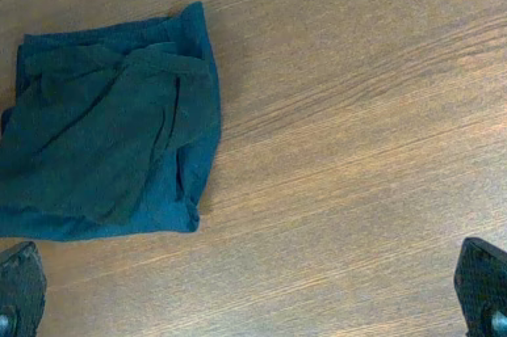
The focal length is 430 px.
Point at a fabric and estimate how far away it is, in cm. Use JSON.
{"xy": [92, 172], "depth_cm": 44.2}
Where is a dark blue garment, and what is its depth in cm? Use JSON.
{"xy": [177, 34], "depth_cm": 52.0}
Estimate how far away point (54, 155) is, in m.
0.451
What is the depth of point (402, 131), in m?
0.463
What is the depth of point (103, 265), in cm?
50.8
